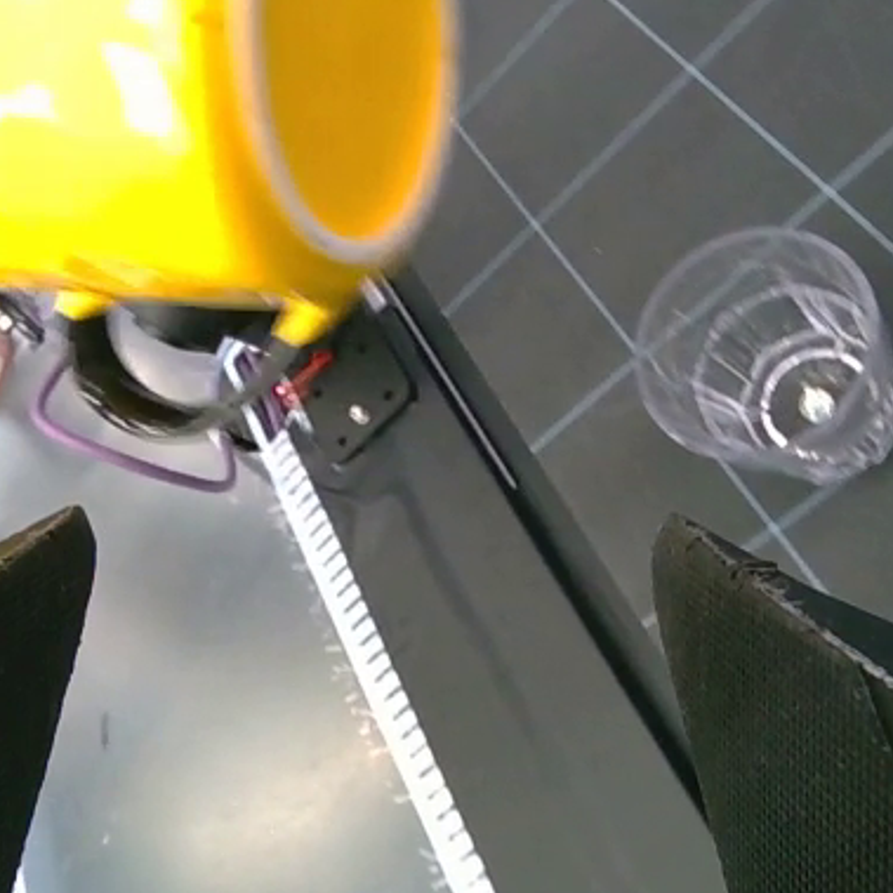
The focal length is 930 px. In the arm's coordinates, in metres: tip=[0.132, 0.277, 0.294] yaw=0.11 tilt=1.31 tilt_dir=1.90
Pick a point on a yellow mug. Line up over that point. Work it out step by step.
Yellow mug: pixel (78, 78)
Where the gripper would land: (844, 662)
Gap right in the picture ≈ -0.002 m
Gap up in the picture ≈ 0.053 m
Picture right, in the arm's axes = (cos(yaw), sin(yaw)) = (cos(0.11), sin(0.11)) = (0.994, 0.110)
Picture up, in the arm's axes = (-sin(yaw), cos(yaw)) = (-0.110, 0.994)
Move = gap right · picture right + gap up · picture up = -0.002 · (0.994, 0.110) + 0.053 · (-0.110, 0.994) = (-0.008, 0.052) m
New position = tip + move = (0.132, 0.277) + (-0.008, 0.052) = (0.124, 0.329) m
Length of the move = √((-0.008)² + 0.052²) = 0.053 m
Lined up before moving (within 0.02 m)? 0.053 ≥ 0.02, so no
